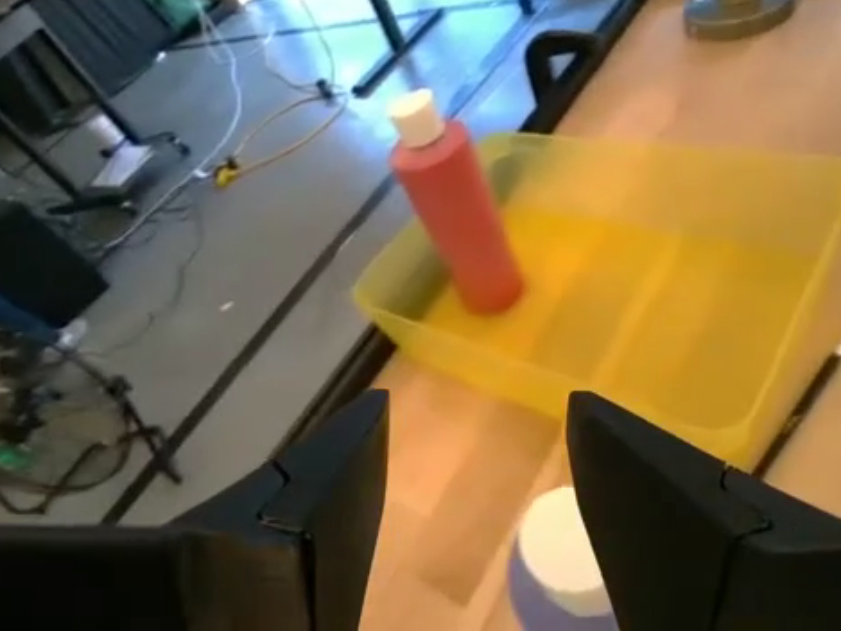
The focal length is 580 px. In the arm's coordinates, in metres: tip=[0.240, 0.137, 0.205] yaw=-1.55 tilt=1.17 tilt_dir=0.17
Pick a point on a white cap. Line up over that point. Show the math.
White cap: at (415, 117)
Where the gripper would land: (539, 539)
Offset right in the image ~ -0.033 m
Offset up in the image ~ 0.243 m
Image right, in the arm's axes = (cos(yaw), sin(yaw)) = (cos(-1.55), sin(-1.55)) = (0.021, -1.000)
Image up, in the arm's axes = (-sin(yaw), cos(yaw)) = (1.000, 0.021)
Move = offset right * image right + offset up * image up = -0.033 * (0.021, -1.000) + 0.243 * (1.000, 0.021) = (0.242, 0.038) m
Goal = tip + move = (0.240, 0.137) + (0.242, 0.038) = (0.482, 0.175) m
Length of the move = sqrt(0.242**2 + 0.038**2) = 0.245 m
Lined up already (within 0.02 m)? 0.245 >= 0.02, so no
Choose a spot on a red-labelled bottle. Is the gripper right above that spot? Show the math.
Red-labelled bottle: at (436, 164)
Where the gripper would land: (539, 539)
Offset right in the image ~ -0.030 m
Offset up in the image ~ 0.234 m
Image right, in the arm's axes = (cos(yaw), sin(yaw)) = (cos(-1.55), sin(-1.55)) = (0.021, -1.000)
Image up, in the arm's axes = (-sin(yaw), cos(yaw)) = (1.000, 0.021)
Move = offset right * image right + offset up * image up = -0.030 * (0.021, -1.000) + 0.234 * (1.000, 0.021) = (0.233, 0.035) m
Goal = tip + move = (0.240, 0.137) + (0.233, 0.035) = (0.473, 0.172) m
Length of the move = sqrt(0.233**2 + 0.035**2) = 0.236 m
Lined up (within 0.02 m)? 0.236 >= 0.02, so no
